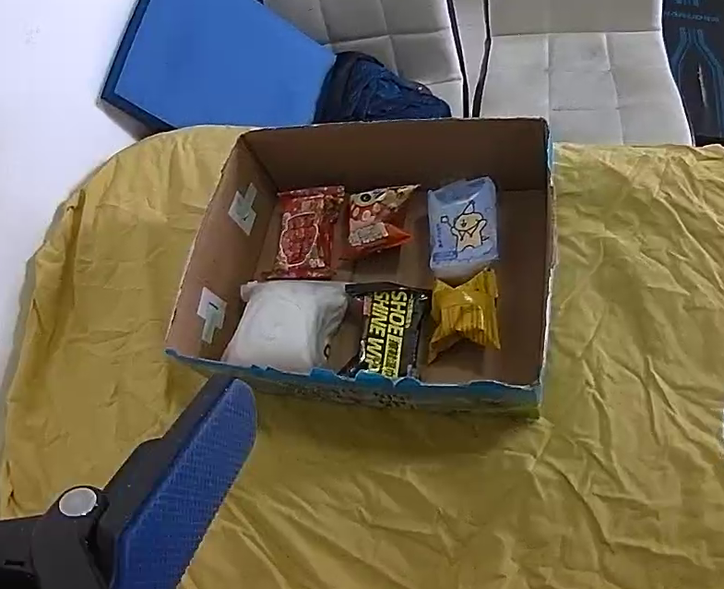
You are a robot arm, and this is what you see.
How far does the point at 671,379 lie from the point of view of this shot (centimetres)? The point at 671,379 sits about 44.8 centimetres away.
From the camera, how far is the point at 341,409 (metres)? That's 0.526 metres.
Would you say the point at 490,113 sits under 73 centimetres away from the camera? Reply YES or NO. NO.
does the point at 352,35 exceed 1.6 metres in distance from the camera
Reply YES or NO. NO.
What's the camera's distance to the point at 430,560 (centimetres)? Around 44.7 centimetres.
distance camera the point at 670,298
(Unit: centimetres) Roughly 47.7 centimetres from the viewpoint.
